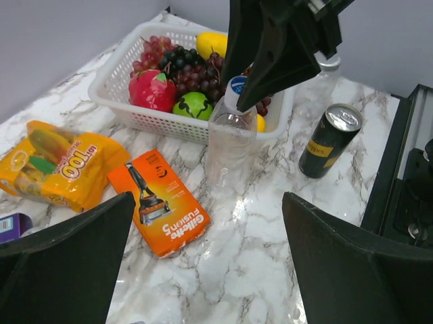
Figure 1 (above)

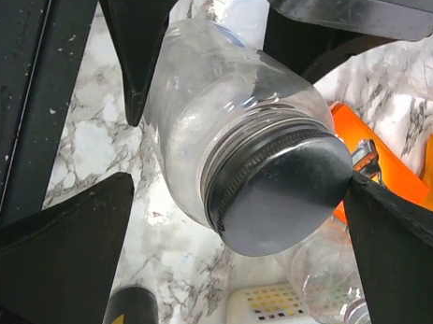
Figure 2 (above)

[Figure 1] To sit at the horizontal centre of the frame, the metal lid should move left.
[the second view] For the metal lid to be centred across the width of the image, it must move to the left.
